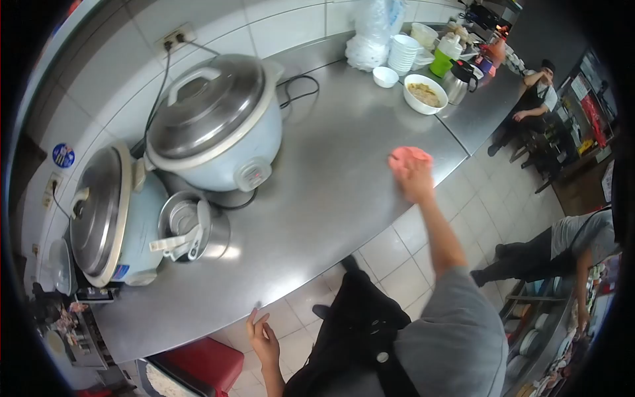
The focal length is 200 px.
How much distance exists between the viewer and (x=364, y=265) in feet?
4.193

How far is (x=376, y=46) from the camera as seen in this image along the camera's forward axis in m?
0.612

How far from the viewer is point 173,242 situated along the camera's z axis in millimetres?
435

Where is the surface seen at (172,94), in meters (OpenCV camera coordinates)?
(-0.333, -0.232, 0.331)

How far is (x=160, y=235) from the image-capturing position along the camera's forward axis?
44.2 centimetres

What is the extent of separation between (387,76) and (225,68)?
0.609m

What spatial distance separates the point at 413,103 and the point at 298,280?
73.3 cm

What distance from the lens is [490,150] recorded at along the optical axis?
1.586 metres

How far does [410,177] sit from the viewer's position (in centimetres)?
55.4

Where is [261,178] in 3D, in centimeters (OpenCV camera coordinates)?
(-15.2, -4.7, 52.9)

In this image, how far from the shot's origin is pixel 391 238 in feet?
4.589

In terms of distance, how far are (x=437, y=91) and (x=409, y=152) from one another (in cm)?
35.1

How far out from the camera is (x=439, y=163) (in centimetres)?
71.9

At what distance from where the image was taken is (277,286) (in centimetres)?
52.4

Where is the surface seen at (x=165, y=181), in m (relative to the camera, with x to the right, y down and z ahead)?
(-0.520, -0.049, 0.551)
